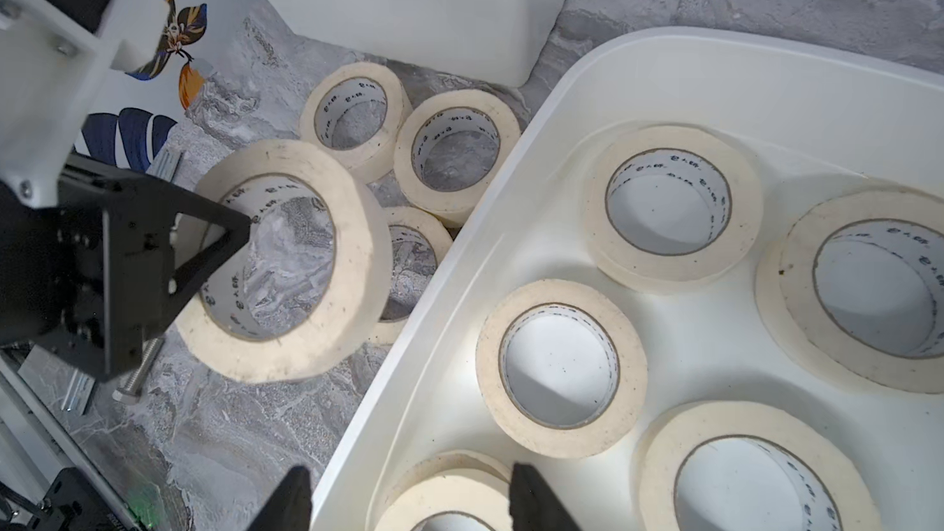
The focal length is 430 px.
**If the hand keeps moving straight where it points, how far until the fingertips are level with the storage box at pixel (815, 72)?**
~22.9 cm

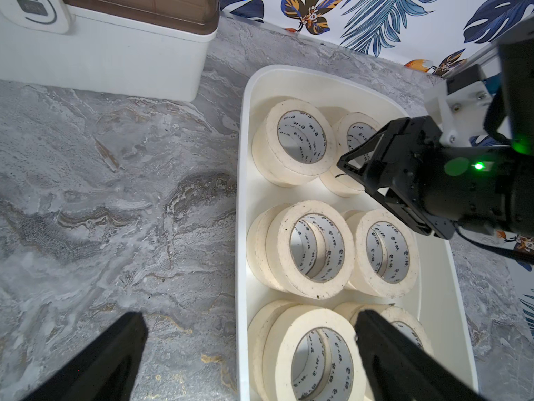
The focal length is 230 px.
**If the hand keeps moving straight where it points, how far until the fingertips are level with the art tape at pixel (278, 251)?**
~15.4 cm

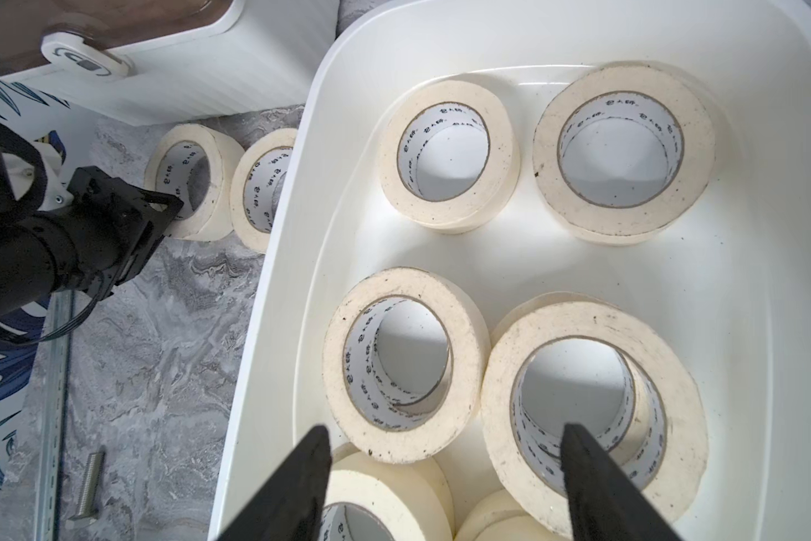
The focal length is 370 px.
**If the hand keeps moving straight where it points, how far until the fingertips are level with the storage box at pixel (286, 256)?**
~18.7 cm

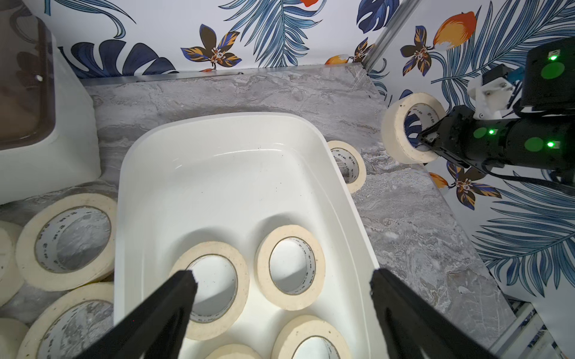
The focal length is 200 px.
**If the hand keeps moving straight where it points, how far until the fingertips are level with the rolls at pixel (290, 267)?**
~18.0 cm

